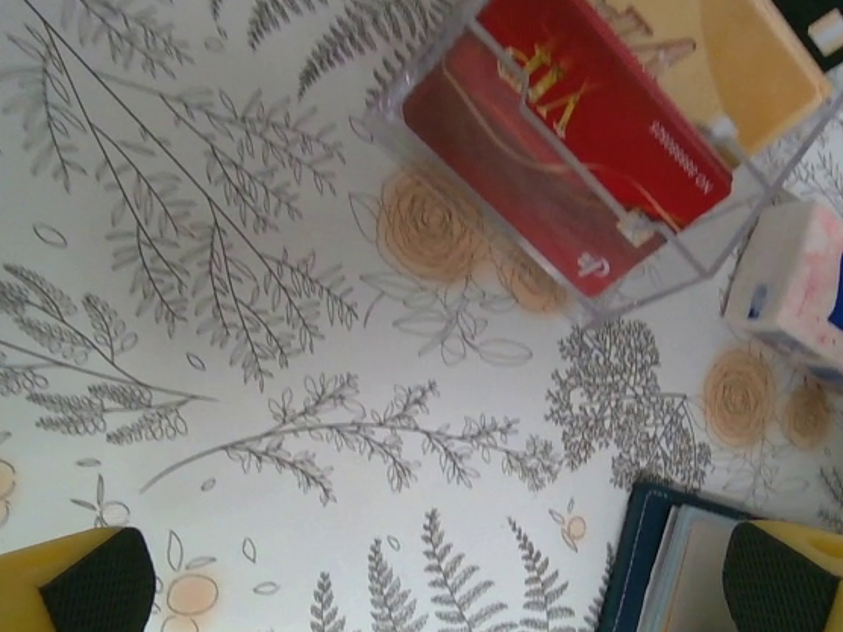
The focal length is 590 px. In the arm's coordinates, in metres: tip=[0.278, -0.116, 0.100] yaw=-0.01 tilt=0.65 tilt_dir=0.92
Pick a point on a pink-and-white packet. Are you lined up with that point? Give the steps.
Pink-and-white packet: pixel (817, 300)
Going straight down, the gripper lands at: (313, 469)
Offset right in the picture ≈ 0.180 m
Offset up in the picture ≈ 0.052 m
Picture right, in the arm's axes = (cos(yaw), sin(yaw)) = (cos(-0.01), sin(-0.01)) = (1.000, -0.010)
Picture up, in the arm's axes = (-sin(yaw), cos(yaw)) = (0.010, 1.000)
Move = offset right · picture right + offset up · picture up = 0.180 · (1.000, -0.010) + 0.052 · (0.010, 1.000) = (0.181, 0.050) m
Goal = tip + move = (0.278, -0.116) + (0.181, 0.050) = (0.459, -0.066) m
Length of the move = √(0.181² + 0.050²) = 0.188 m
Lined up (within 0.02 m)? 0.188 ≥ 0.02, so no
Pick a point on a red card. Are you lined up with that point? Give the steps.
Red card: pixel (564, 115)
Going straight down, the gripper lands at: (313, 469)
Offset right in the picture ≈ 0.064 m
Offset up in the picture ≈ 0.101 m
Picture right, in the arm's axes = (cos(yaw), sin(yaw)) = (cos(-0.01), sin(-0.01)) = (1.000, -0.010)
Picture up, in the arm's axes = (-sin(yaw), cos(yaw)) = (0.010, 1.000)
Move = offset right · picture right + offset up · picture up = 0.064 · (1.000, -0.010) + 0.101 · (0.010, 1.000) = (0.065, 0.100) m
Goal = tip + move = (0.278, -0.116) + (0.065, 0.100) = (0.343, -0.016) m
Length of the move = √(0.065² + 0.100²) = 0.119 m
Lined up (within 0.02 m)? 0.119 ≥ 0.02, so no
